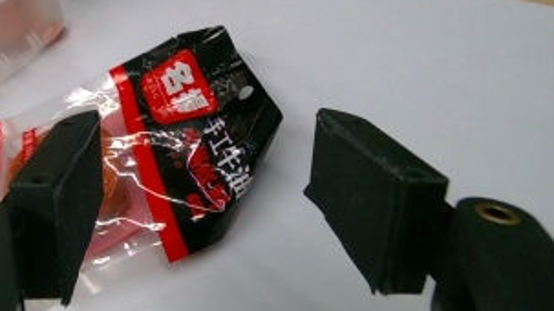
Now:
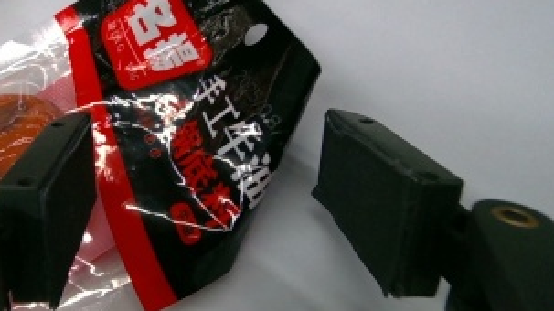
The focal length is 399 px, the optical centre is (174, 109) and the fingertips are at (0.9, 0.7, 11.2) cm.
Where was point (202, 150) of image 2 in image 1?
[208, 163]
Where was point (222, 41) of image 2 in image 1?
[224, 95]
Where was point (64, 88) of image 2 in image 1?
[116, 121]
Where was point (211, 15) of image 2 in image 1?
[218, 77]
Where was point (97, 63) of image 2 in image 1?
[139, 105]
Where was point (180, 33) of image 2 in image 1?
[196, 88]
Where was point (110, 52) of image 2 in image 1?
[148, 98]
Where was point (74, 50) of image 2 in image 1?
[122, 95]
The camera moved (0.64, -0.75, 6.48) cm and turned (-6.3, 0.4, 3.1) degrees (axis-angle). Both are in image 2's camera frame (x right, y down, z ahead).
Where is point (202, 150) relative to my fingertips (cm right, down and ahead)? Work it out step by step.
Same point in image 1: (208, 163)
Lens distortion: small
Corrected for the turn = (208, 163) rotated by (6.3, -0.4, -3.1) degrees = (207, 117)
Parallax in y = 117 - 150 = -33 px
Pixels from centre = 117 - 109 = 8 px
Depth = (focal length * move down - pixels from centre * move ahead) / parallax = (399 * (-0.75) - 8 * 6.48) / (-33) = (-299.25 - 51.84) / (-33) = -351.09 / (-33) = 10.6 cm
Right of the camera = (x - centre x) * depth / focal length = (202 - 174) * 10.6 / 399 = 0.7 cm
Down from the camera = (y - centre y) * depth / focal length = (150 - 109) * 10.6 / 399 = 1.1 cm
Offset = (right, down, depth) - fingertips = (0.7, 1.1, 10.6) - (0.9, 0.7, 11.2) = (-0.2, 0.4, -0.6) cm
Between the fingers? yes
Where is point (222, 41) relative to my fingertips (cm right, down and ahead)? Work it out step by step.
Same point in image 1: (224, 95)
Lens distortion: small
Corrected for the turn = (224, 95) rotated by (6.3, -0.4, -3.1) degrees = (220, 48)
Parallax in y = 48 - 41 = 7 px, too small to triangulate
Estimated depth ≈ 12.5 cm
Right of the camera = (x - centre x) * depth / focal length = (222 - 174) * 12.5 / 399 = 1.5 cm
Down from the camera = (y - centre y) * depth / focal length = (41 - 109) * 12.5 / 399 = -2.1 cm
Offset = (right, down, depth) - fingertips = (1.5, -2.1, 12.5) - (0.9, 0.7, 11.2) = (0.6, -2.8, 1.3) cm
Between the fingers? no
